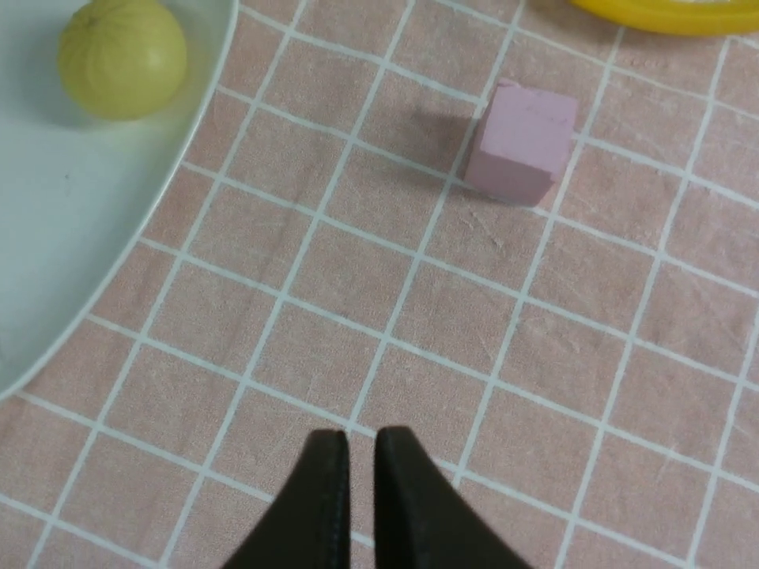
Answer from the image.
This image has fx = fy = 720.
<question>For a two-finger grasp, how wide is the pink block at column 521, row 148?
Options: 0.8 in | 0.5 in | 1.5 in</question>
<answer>1.5 in</answer>
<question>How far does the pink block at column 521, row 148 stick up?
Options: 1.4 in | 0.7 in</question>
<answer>1.4 in</answer>
